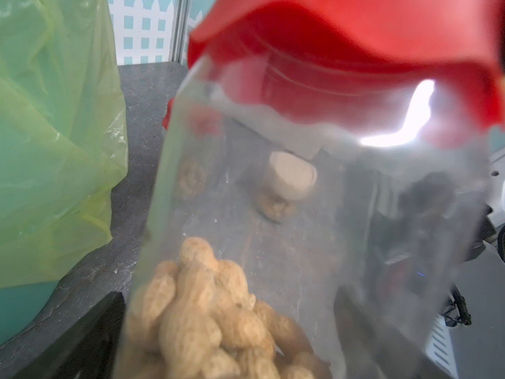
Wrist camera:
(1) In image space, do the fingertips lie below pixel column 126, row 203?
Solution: Yes.
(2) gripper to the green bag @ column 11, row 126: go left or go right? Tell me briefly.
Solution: I'd say left.
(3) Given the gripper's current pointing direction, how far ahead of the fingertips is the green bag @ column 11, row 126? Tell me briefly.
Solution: 22mm ahead.
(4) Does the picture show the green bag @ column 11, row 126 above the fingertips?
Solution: Yes.
